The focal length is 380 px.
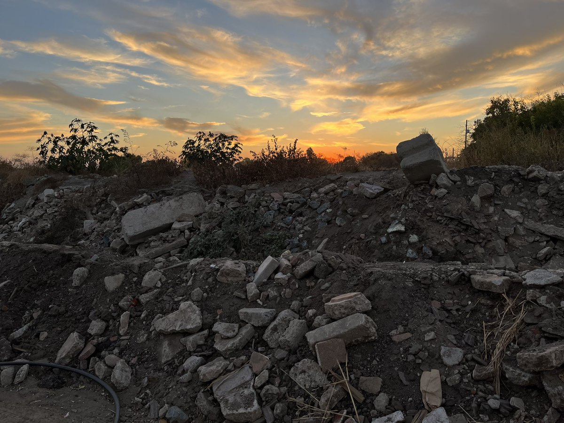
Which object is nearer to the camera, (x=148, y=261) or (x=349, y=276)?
(x=349, y=276)

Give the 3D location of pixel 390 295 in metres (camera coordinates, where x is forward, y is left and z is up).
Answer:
(3.34, -0.95, -0.73)

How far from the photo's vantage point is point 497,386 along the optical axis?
262cm

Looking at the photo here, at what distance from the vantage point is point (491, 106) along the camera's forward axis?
11.9 meters

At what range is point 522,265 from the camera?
396 cm

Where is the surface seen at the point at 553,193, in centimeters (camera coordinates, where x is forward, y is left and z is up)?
(625, -443, 29)

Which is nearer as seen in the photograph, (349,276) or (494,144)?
(349,276)

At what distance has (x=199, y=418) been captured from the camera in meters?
3.05

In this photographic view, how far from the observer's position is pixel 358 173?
9719 mm

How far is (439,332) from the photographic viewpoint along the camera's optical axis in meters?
3.03

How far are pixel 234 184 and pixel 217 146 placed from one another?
7.68 ft

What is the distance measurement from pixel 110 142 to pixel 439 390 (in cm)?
1282

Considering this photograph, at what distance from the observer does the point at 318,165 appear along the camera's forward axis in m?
9.52

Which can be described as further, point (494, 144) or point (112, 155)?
point (112, 155)

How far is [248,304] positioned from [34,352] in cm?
242

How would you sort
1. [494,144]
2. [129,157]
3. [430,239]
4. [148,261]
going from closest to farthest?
[148,261] → [430,239] → [494,144] → [129,157]

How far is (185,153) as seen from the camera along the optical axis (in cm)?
1126

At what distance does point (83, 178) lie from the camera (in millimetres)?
11836

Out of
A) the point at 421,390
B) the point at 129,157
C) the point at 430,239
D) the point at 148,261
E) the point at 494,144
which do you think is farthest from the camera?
the point at 129,157

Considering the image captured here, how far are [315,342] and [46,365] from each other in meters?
2.83

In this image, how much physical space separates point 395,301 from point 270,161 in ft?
21.1

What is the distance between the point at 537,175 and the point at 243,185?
5766 millimetres

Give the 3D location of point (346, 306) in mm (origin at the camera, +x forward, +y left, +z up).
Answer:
(3230, -540, -801)
